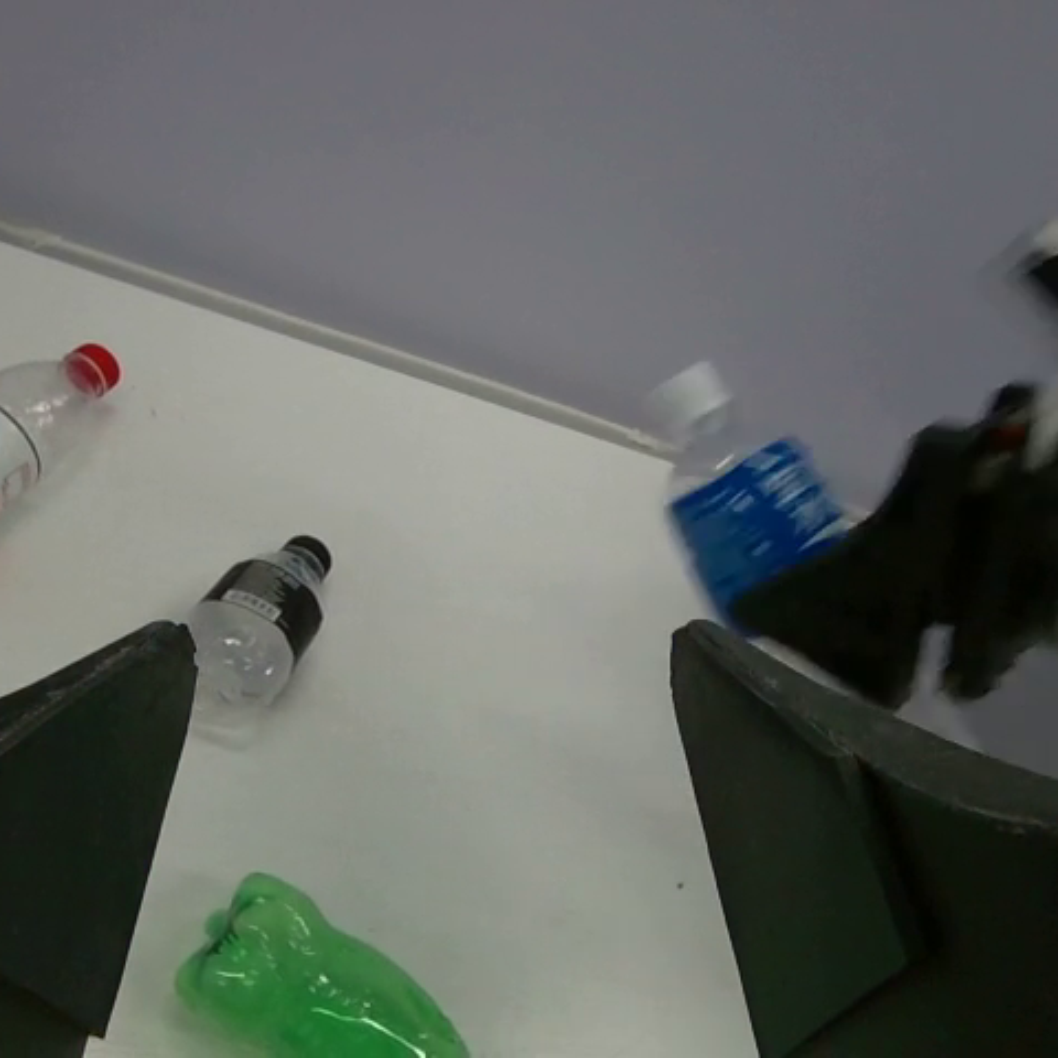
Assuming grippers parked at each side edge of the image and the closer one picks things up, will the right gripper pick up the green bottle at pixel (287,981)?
no
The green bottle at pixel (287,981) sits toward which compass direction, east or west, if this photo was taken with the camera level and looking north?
west
